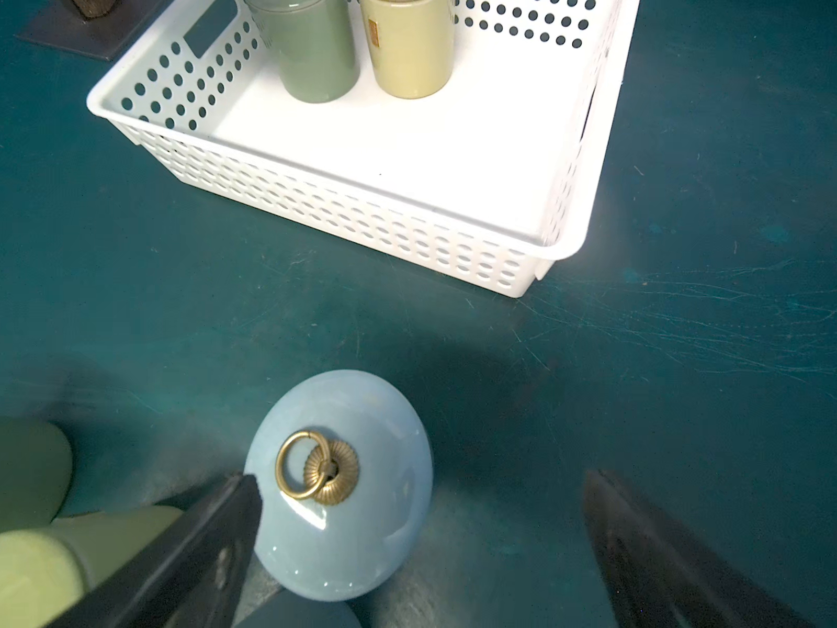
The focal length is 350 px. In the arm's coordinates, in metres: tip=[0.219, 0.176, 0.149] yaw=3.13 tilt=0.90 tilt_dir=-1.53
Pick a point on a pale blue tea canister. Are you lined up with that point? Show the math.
Pale blue tea canister: at (339, 459)
Spot straight below the gripper: (423, 493)
Error right in the picture ≈ -0.033 m
Error up in the picture ≈ 0.012 m
Picture right, in the arm's axes = (cos(yaw), sin(yaw)) = (cos(3.13), sin(3.13)) = (-1.000, 0.012)
Picture up, in the arm's axes = (-sin(yaw), cos(yaw)) = (-0.012, -1.000)
Move = error right · picture right + error up · picture up = -0.033 · (-1.000, 0.012) + 0.012 · (-0.012, -1.000) = (0.033, -0.012) m
Target = tip + move = (0.219, 0.176) + (0.033, -0.012) = (0.252, 0.164) m
Distance to move = √(0.033² + (-0.012)²) = 0.035 m
Lined up (within 0.02 m)? 0.035 ≥ 0.02, so no
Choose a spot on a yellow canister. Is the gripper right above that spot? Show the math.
Yellow canister: at (409, 29)
Spot straight below the gripper: (423, 493)
Error right in the picture ≈ -0.011 m
Error up in the picture ≈ 0.308 m
Picture right, in the arm's axes = (cos(yaw), sin(yaw)) = (cos(3.13), sin(3.13)) = (-1.000, 0.012)
Picture up, in the arm's axes = (-sin(yaw), cos(yaw)) = (-0.012, -1.000)
Move = error right · picture right + error up · picture up = -0.011 · (-1.000, 0.012) + 0.308 · (-0.012, -1.000) = (0.007, -0.308) m
Target = tip + move = (0.219, 0.176) + (0.007, -0.308) = (0.226, -0.132) m
Distance to move = √(0.007² + (-0.308)²) = 0.308 m
Lined up (within 0.02 m)? 0.308 ≥ 0.02, so no
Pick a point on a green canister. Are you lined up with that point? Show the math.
Green canister: at (307, 37)
Spot straight below the gripper: (423, 493)
Error right in the picture ≈ -0.096 m
Error up in the picture ≈ 0.311 m
Picture right, in the arm's axes = (cos(yaw), sin(yaw)) = (cos(3.13), sin(3.13)) = (-1.000, 0.012)
Picture up, in the arm's axes = (-sin(yaw), cos(yaw)) = (-0.012, -1.000)
Move = error right · picture right + error up · picture up = -0.096 · (-1.000, 0.012) + 0.311 · (-0.012, -1.000) = (0.092, -0.312) m
Target = tip + move = (0.219, 0.176) + (0.092, -0.312) = (0.311, -0.136) m
Distance to move = √(0.092² + (-0.312)²) = 0.325 m
Lined up (within 0.02 m)? 0.325 ≥ 0.02, so no
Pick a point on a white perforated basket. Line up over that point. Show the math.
White perforated basket: at (454, 179)
Spot straight below the gripper: (423, 493)
Error right in the picture ≈ 0.024 m
Error up in the picture ≈ 0.227 m
Picture right, in the arm's axes = (cos(yaw), sin(yaw)) = (cos(3.13), sin(3.13)) = (-1.000, 0.012)
Picture up, in the arm's axes = (-sin(yaw), cos(yaw)) = (-0.012, -1.000)
Move = error right · picture right + error up · picture up = 0.024 · (-1.000, 0.012) + 0.227 · (-0.012, -1.000) = (-0.027, -0.227) m
Target = tip + move = (0.219, 0.176) + (-0.027, -0.227) = (0.192, -0.051) m
Distance to move = √((-0.027)² + (-0.227)²) = 0.229 m
Already lined up (within 0.02 m)? 0.229 ≥ 0.02, so no
